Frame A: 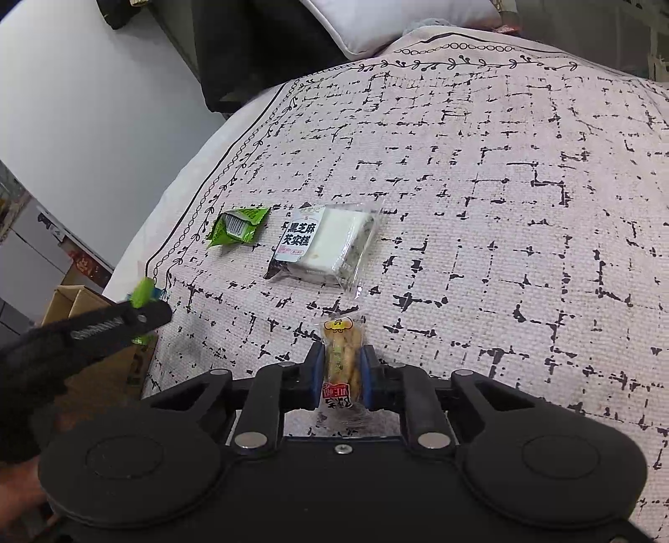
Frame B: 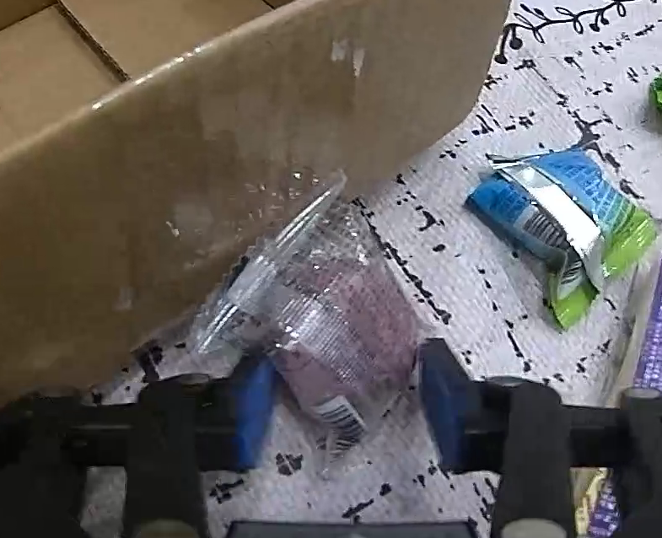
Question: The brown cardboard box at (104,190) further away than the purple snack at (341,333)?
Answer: No

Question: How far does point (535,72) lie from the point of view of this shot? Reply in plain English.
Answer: 231 millimetres.

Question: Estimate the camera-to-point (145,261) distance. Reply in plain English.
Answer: 116 millimetres, roughly.

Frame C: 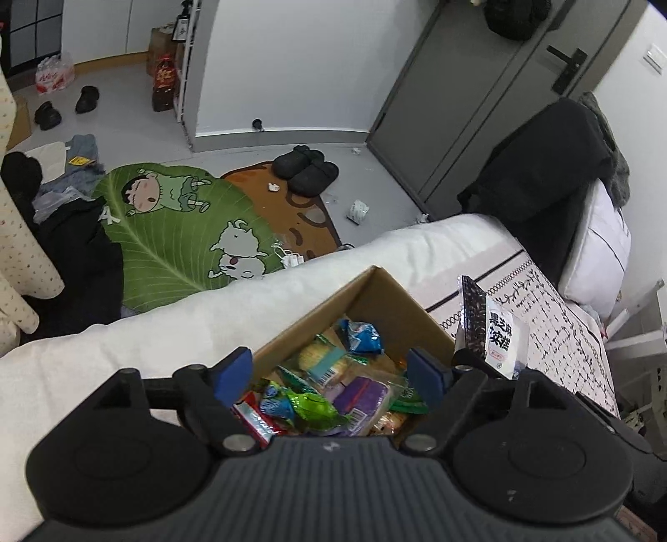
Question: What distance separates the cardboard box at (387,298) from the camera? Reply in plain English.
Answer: Around 310 millimetres.

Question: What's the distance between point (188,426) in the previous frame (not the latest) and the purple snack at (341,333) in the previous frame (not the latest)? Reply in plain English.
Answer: Roughly 56 millimetres.

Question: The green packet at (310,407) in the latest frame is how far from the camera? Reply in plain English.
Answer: 241 millimetres or so.

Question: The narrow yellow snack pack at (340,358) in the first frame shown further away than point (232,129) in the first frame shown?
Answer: No

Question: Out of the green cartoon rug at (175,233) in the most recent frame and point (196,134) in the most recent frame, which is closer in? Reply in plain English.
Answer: Closer: the green cartoon rug at (175,233) in the most recent frame

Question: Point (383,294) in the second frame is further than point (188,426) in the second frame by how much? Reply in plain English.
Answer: My estimate is 58 millimetres.

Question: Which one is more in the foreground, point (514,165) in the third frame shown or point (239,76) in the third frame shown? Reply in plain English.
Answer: Looks like point (514,165) in the third frame shown.

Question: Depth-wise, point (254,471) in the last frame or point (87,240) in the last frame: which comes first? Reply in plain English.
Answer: Closer: point (254,471) in the last frame

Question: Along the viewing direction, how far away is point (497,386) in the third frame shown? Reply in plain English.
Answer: Looks like 85 millimetres.

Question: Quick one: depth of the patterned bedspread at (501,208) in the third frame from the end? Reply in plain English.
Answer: Around 170 millimetres.

